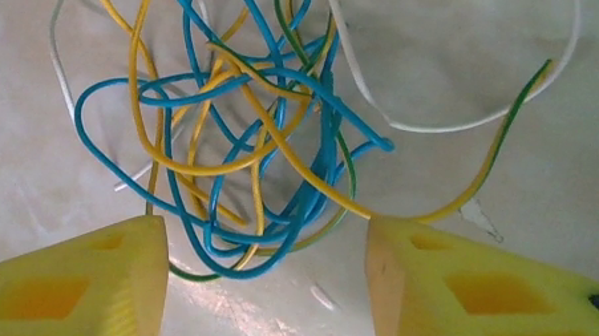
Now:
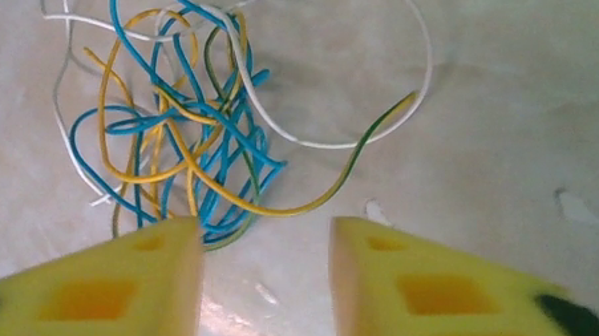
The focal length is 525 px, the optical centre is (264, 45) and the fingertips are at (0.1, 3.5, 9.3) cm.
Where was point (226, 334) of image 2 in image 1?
out of view
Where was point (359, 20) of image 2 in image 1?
out of view
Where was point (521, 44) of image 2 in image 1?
out of view
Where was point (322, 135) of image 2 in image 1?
[411, 115]
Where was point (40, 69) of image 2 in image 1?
out of view
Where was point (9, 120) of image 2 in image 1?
out of view
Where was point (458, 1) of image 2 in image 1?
out of view
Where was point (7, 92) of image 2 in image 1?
out of view
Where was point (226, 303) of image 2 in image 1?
[267, 305]
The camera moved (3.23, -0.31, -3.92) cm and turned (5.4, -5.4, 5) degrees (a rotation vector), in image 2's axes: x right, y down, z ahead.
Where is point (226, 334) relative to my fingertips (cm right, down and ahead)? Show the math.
In image 1: out of view, so can't triangulate
Estimated depth ≈ 16.5 cm
Right of the camera = (x − centre x) × depth ÷ focal length = (226 − 264) × 16.5 ÷ 525 = -1.2 cm
Down from the camera = (y − centre y) × depth ÷ focal length = (334 − 45) × 16.5 ÷ 525 = 9.1 cm
From the fingertips = (right, down, depth) − fingertips = (-1.2, 9.1, 16.5) − (0.1, 3.5, 9.3) = (-1.3, 5.6, 7.2) cm
Between the fingers? no
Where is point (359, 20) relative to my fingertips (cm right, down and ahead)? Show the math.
In image 1: out of view, so can't triangulate
Estimated depth ≈ 16.8 cm
Right of the camera = (x − centre x) × depth ÷ focal length = (359 − 264) × 16.8 ÷ 525 = 3.0 cm
Down from the camera = (y − centre y) × depth ÷ focal length = (20 − 45) × 16.8 ÷ 525 = -0.8 cm
From the fingertips = (right, down, depth) − fingertips = (3.0, -0.8, 16.8) − (0.1, 3.5, 9.3) = (2.9, -4.3, 7.5) cm
Between the fingers? no
